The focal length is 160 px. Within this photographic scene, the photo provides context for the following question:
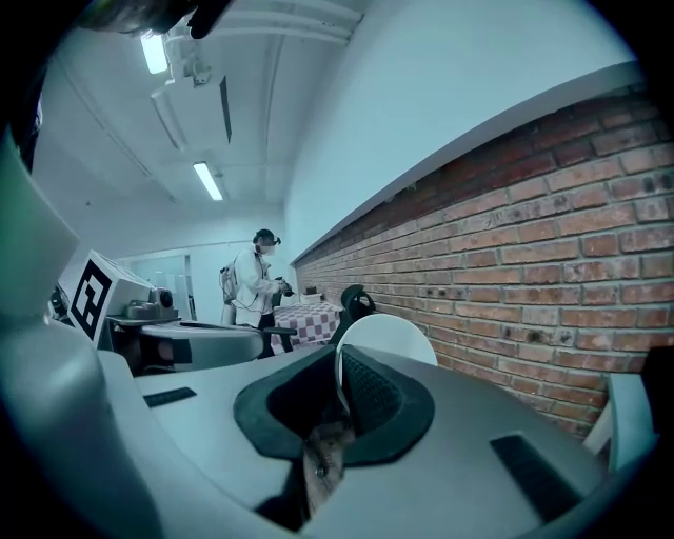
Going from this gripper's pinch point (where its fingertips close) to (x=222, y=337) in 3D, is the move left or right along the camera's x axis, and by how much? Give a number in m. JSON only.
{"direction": "left", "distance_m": 0.085}

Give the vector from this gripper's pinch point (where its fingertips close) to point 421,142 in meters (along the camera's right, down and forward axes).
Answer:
(0.271, -0.466, 0.303)

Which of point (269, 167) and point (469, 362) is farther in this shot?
point (269, 167)

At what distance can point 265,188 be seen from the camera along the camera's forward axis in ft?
10.32

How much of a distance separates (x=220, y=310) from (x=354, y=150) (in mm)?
4065

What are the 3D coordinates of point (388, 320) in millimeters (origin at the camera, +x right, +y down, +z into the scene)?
(37, 41, 120)

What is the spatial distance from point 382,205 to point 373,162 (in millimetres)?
247

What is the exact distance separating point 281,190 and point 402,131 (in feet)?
11.49

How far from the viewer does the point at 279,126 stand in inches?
65.20

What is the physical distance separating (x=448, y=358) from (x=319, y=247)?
1666 mm

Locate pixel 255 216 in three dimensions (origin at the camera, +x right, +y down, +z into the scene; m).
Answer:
(-2.156, -1.310, 3.611)

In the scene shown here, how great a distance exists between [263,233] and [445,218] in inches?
62.09

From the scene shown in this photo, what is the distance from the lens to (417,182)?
60.3 cm

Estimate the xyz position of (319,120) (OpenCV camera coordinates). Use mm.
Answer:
(-196, -1338, 1125)

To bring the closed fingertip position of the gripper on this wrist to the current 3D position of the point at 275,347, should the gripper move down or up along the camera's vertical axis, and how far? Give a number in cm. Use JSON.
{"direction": "down", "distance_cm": 58.0}

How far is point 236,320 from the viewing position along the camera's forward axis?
4.434 ft

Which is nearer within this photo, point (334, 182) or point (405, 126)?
point (405, 126)

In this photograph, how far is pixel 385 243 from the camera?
849mm

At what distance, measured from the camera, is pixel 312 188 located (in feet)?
4.91

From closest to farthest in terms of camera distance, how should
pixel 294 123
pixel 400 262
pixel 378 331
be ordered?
pixel 378 331 → pixel 400 262 → pixel 294 123

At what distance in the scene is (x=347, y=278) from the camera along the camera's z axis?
1323mm

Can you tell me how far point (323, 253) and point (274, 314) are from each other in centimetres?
84.4

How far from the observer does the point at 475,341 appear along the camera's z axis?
17.27 inches

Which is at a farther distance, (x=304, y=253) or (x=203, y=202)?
(x=203, y=202)

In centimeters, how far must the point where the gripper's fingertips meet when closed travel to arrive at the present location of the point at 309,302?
179.4

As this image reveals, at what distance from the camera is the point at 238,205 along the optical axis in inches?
135.61

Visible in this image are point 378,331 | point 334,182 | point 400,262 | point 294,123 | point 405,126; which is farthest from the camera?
point 294,123
